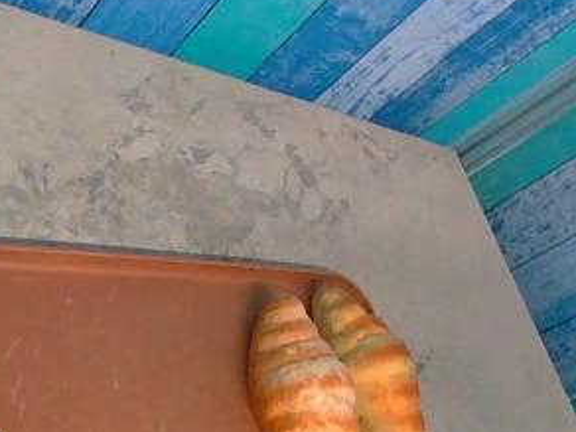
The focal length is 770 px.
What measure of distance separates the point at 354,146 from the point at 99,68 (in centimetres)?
30.2

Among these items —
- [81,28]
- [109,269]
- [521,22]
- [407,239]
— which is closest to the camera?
[109,269]

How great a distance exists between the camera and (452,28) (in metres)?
0.791

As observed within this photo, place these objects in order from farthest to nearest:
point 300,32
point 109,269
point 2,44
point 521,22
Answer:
point 521,22, point 300,32, point 2,44, point 109,269

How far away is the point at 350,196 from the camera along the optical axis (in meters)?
0.732

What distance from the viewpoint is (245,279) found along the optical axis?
56.1 centimetres

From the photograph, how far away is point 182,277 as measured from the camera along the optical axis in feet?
1.694

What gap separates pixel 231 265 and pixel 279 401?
0.107 m

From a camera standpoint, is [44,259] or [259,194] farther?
[259,194]

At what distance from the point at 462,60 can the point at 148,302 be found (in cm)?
49.9

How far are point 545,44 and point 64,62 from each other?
0.542 metres

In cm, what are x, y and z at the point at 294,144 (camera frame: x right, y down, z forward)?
(0.5, -6.5, 71.3)

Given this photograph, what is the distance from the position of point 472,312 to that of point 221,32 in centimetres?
36.2

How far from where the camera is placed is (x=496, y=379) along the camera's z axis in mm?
746

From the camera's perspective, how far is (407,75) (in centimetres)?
83.7

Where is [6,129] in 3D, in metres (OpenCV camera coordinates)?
(-0.181, -0.056, 0.478)

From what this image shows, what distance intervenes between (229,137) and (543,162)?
45.8 centimetres

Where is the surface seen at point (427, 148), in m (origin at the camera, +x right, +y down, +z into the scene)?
(0.154, -0.076, 0.906)

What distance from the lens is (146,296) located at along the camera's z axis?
0.486 m

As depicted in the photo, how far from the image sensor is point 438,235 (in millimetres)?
814

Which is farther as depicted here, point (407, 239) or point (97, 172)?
point (407, 239)

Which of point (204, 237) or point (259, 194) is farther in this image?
point (259, 194)

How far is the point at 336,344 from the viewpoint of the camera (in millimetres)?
557
